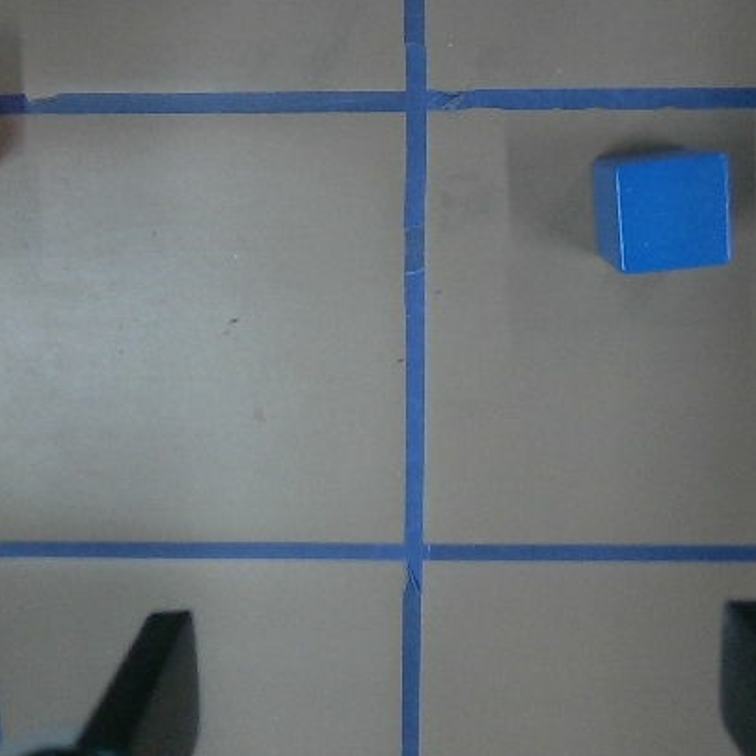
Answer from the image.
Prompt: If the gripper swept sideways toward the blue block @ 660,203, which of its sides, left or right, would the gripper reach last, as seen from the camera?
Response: right

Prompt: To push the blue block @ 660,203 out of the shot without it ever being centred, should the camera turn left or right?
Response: left

